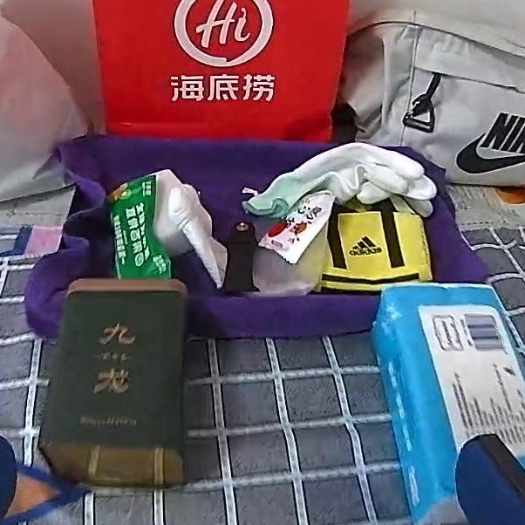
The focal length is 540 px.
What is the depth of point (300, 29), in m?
0.437
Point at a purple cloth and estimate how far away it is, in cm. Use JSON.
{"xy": [49, 294], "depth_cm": 35.9}
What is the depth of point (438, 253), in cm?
44.4
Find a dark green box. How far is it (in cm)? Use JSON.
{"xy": [115, 387], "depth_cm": 28.8}
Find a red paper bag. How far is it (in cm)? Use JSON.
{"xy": [224, 21], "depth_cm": 42.7}
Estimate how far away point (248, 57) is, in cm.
45.5
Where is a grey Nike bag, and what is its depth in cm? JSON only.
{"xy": [499, 108], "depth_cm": 48.6}
